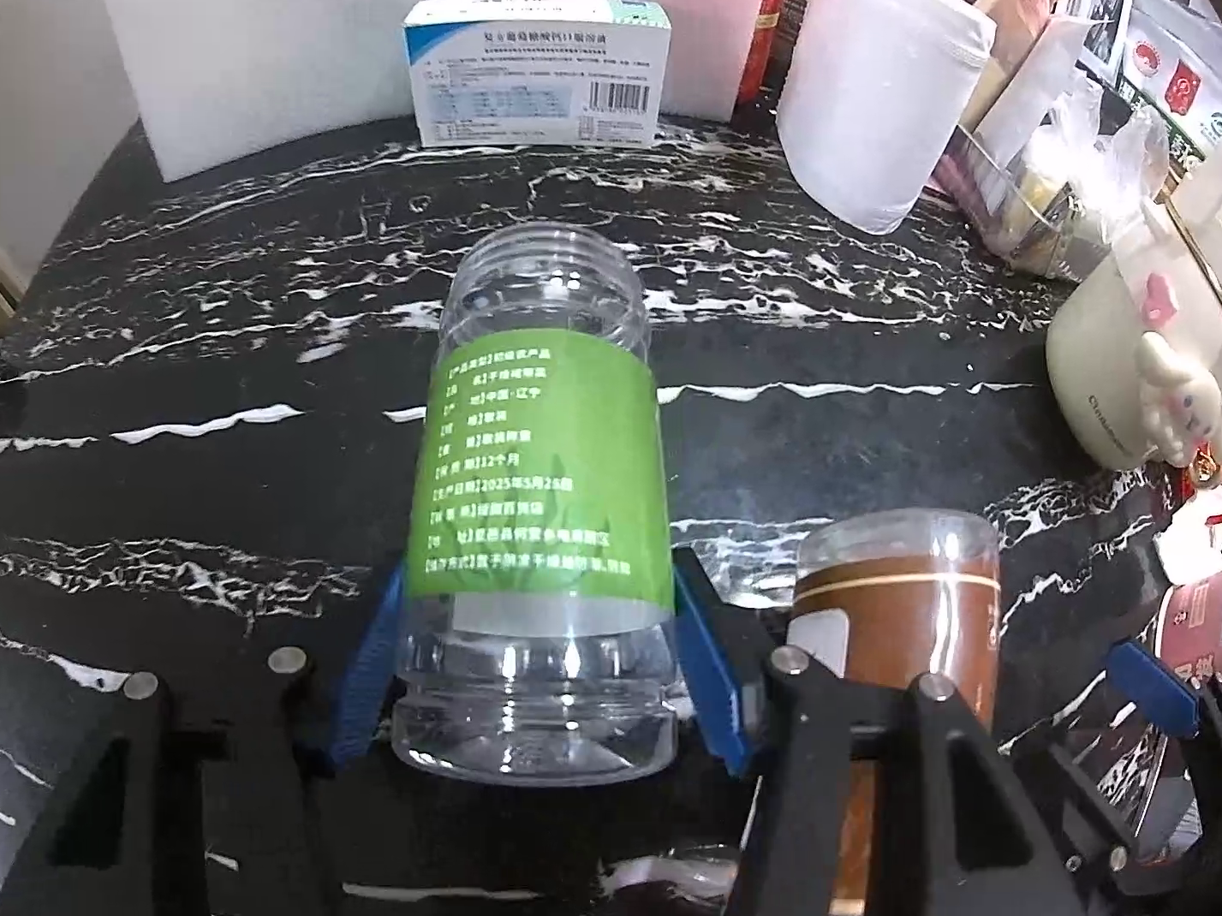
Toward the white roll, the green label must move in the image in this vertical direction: up.
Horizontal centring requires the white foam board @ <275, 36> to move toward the right.
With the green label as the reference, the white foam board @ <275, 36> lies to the left in the picture.
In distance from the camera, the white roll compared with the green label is farther.
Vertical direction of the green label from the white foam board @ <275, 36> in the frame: down
